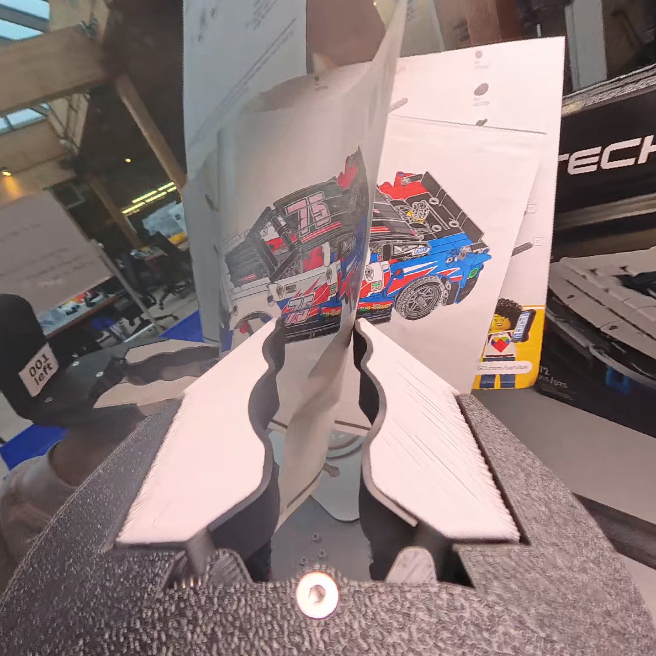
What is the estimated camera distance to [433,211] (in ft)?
0.682

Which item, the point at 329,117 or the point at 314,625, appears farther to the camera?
the point at 329,117

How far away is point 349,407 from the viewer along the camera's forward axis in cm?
22.8

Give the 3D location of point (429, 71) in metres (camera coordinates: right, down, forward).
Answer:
(0.053, -0.133, 0.208)

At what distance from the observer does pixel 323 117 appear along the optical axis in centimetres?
21.7

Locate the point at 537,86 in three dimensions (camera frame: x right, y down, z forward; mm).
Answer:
(105, -119, 198)

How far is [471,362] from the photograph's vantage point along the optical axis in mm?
193

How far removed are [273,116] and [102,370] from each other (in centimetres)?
24.4

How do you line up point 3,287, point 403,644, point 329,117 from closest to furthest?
point 403,644, point 329,117, point 3,287

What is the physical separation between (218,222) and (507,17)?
2533 millimetres

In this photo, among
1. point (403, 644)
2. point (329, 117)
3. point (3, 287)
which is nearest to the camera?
point (403, 644)

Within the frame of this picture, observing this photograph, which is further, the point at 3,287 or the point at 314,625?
the point at 3,287

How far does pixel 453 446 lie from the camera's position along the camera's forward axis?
7.9 centimetres

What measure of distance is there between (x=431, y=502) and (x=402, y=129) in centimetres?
20.2

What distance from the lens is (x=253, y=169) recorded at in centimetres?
25.9

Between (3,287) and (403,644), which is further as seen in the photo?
(3,287)

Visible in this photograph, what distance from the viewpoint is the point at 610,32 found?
2.760 m

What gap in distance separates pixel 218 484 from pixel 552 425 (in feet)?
1.234

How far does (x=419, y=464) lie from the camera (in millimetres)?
74

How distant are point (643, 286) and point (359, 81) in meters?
0.212

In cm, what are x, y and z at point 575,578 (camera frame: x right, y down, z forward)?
(3.9, 3.9, 5.5)

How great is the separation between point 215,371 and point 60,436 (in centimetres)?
87.8

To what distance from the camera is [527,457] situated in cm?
7.6
